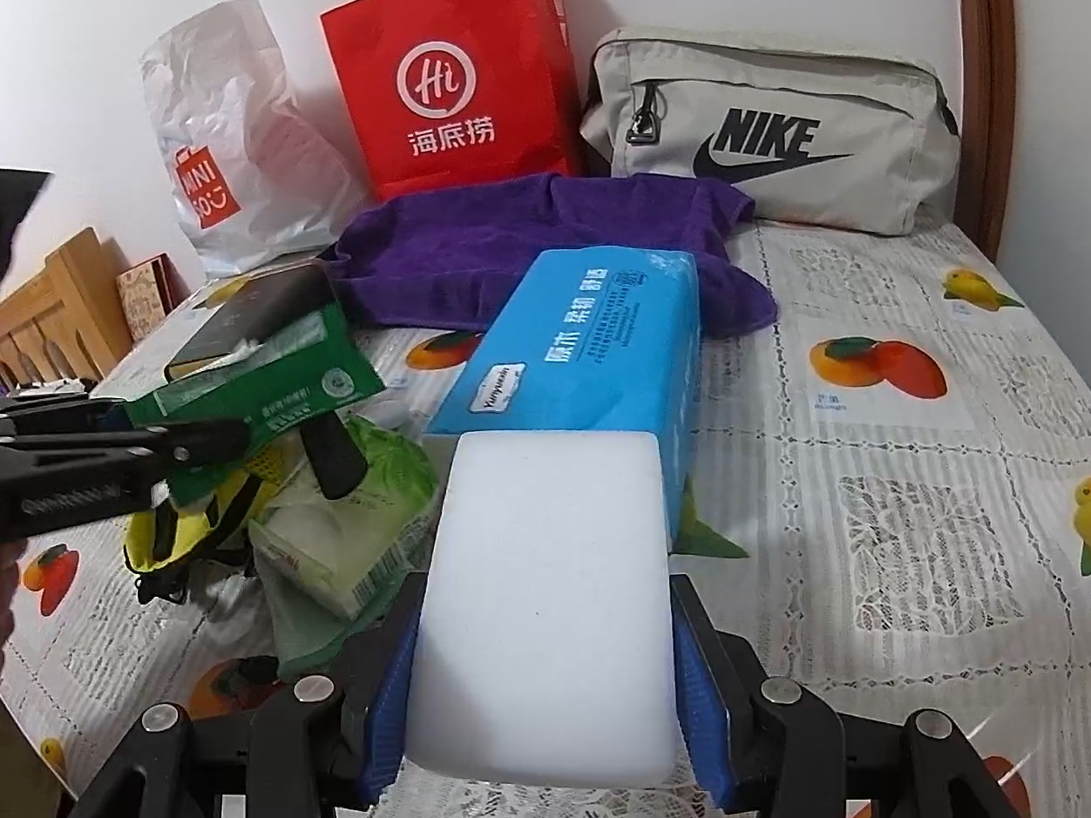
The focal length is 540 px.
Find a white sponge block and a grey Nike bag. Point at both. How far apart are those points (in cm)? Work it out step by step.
White sponge block: pixel (544, 649), depth ≈ 9.0 cm
Grey Nike bag: pixel (839, 134), depth ≈ 35.3 cm
Gap in the image plane ≈ 39.6 cm
Depth gap = 35.3 - 9.0 = 26.3 cm
Distance = √(gap in the image plane² + depth gap²) = √(39.6² + 26.3²) = 47.5 cm
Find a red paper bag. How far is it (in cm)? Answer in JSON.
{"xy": [457, 71], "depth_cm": 42.8}
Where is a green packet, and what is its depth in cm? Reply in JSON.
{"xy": [311, 370], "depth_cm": 20.5}
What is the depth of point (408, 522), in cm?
19.6
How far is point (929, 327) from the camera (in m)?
0.279
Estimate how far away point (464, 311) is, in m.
0.340
